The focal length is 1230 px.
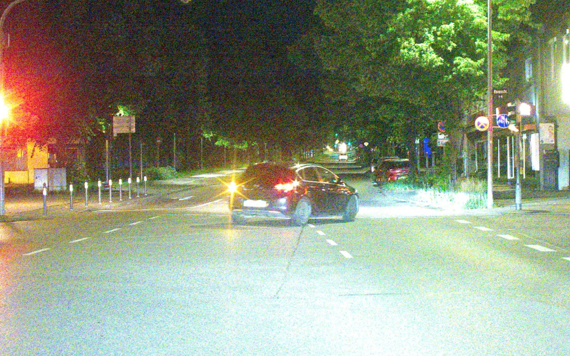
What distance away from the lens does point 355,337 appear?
10313 mm

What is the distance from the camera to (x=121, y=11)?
5859 cm

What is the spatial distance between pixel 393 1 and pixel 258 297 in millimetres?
28561

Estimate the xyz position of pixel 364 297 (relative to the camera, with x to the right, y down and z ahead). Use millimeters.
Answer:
(862, 1286, 13329)

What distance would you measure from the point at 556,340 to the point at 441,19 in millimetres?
29174

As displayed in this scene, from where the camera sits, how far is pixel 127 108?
6016 centimetres

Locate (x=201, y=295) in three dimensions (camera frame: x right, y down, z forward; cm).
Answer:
(-92, 129, 1365)

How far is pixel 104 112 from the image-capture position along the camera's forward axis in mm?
58991

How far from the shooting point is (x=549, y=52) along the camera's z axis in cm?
5110

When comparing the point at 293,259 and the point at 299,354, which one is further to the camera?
the point at 293,259

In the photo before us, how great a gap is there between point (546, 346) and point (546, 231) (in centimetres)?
1664

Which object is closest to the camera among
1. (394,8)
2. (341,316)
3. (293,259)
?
(341,316)

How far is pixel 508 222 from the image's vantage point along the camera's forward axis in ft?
96.5

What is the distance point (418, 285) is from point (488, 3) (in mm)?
27125

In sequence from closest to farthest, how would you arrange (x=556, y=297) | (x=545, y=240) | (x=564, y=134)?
(x=556, y=297) → (x=545, y=240) → (x=564, y=134)

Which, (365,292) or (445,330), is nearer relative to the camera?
(445,330)

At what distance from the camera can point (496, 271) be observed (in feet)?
54.9

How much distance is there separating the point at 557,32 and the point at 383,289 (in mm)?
38864

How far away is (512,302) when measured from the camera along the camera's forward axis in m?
13.0

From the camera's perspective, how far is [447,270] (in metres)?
16.7

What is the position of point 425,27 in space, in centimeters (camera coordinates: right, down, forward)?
(448, -476, 3903)

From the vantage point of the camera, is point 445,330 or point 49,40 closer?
point 445,330

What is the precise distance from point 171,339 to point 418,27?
97.7 feet
